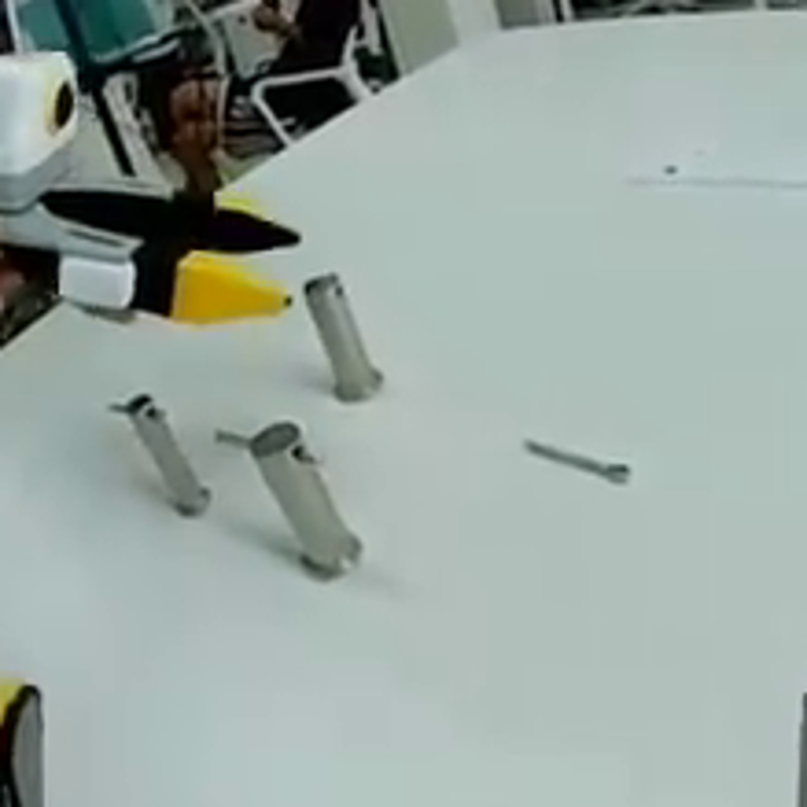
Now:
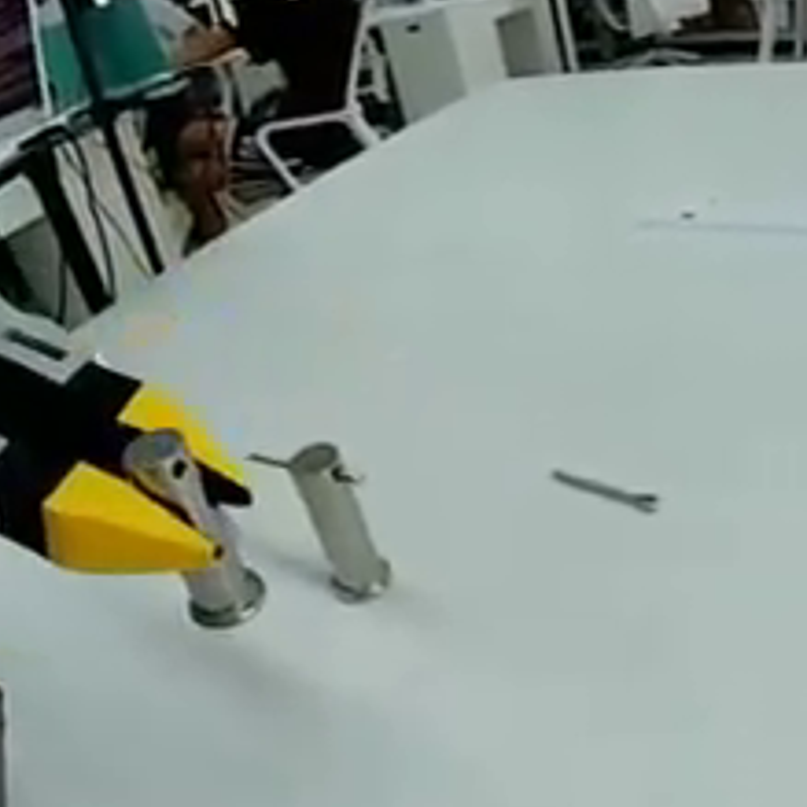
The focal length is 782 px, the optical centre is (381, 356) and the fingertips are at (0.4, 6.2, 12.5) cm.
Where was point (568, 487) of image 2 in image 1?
[541, 458]
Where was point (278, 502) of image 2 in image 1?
[243, 482]
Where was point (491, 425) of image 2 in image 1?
[469, 389]
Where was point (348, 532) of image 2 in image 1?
[315, 510]
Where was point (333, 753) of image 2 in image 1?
[306, 730]
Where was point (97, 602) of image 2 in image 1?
[79, 579]
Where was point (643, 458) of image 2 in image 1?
[617, 423]
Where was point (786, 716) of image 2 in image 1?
[754, 702]
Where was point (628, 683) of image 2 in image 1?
[594, 664]
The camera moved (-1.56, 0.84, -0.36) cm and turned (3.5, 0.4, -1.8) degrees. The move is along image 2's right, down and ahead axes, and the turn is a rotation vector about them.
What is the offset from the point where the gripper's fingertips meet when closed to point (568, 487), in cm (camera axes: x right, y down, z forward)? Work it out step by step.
Match in image 1: (541, 458)
Lens distortion: small
Without the rotation = (541, 458) rotated by (-3.5, -0.4, 1.8) degrees = (533, 512)
Disparity in x = 533 - 568 = -35 px
Pixels from centre = 533 - 381 = 152 px
Depth = (focal length * move right - pixels from centre * move ahead) / disparity = (782 * (-1.56) - 152 * (-0.36)) / (-35) = (-1219.92 - (-54.72)) / (-35) = -1165.2 / (-35) = 33.3 cm
Right of the camera ~ 8.2 cm
Down from the camera ~ 5.8 cm
From the fingertips = (right, down, depth) - fingertips = (8.2, 5.8, 33.3) - (0.4, 6.2, 12.5) = (7.8, -0.4, 20.8) cm
Between the fingers? no
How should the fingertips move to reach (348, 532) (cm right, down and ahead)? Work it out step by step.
Match in image 1: (315, 510)
Lens distortion: small
Without the rotation = (315, 510) rotated by (-3.5, -0.4, 1.8) degrees = (303, 558)
Disparity in x = 303 - 348 = -45 px
Pixels from centre = 303 - 381 = -78 px
Depth = (focal length * move right - pixels from centre * move ahead) / disparity = (782 * (-1.56) - (-78) * (-0.36)) / (-45) = (-1219.92 - 28.08) / (-45) = -1248 / (-45) = 27.7 cm
Right of the camera = (x - centre x) * depth / focal length = (348 - 381) * 27.7 / 782 = -1.2 cm
Down from the camera = (y - centre y) * depth / focal length = (532 - 356) * 27.7 / 782 = 6.2 cm
From the fingertips = (right, down, depth) - fingertips = (-1.2, 6.2, 27.7) - (0.4, 6.2, 12.5) = (-1.6, 0.0, 15.2) cm
Between the fingers? no
